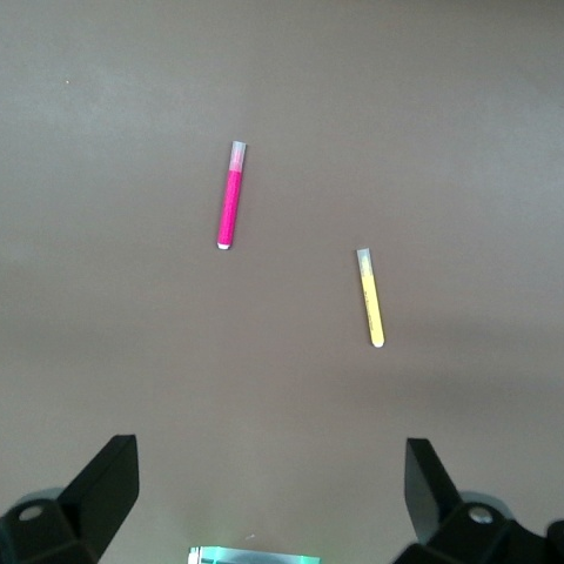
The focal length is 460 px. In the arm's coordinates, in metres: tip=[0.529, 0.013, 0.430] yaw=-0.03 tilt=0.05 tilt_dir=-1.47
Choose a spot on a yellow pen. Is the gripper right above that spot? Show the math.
Yellow pen: pixel (364, 255)
Going straight down, the gripper lands at: (292, 273)
Offset right in the picture ≈ 0.094 m
Offset up in the picture ≈ 0.023 m
Picture right, in the arm's axes = (cos(yaw), sin(yaw)) = (cos(-0.03), sin(-0.03)) = (1.000, -0.030)
Picture up, in the arm's axes = (-sin(yaw), cos(yaw)) = (0.030, 1.000)
Move = offset right × picture right + offset up × picture up = 0.094 × (1.000, -0.030) + 0.023 × (0.030, 1.000) = (0.095, 0.020) m
New position = tip + move = (0.529, 0.013) + (0.095, 0.020) = (0.624, 0.033) m
Distance to move = √(0.095² + 0.020²) = 0.097 m
Lined up (within 0.02 m)? 0.097 ≥ 0.02, so no
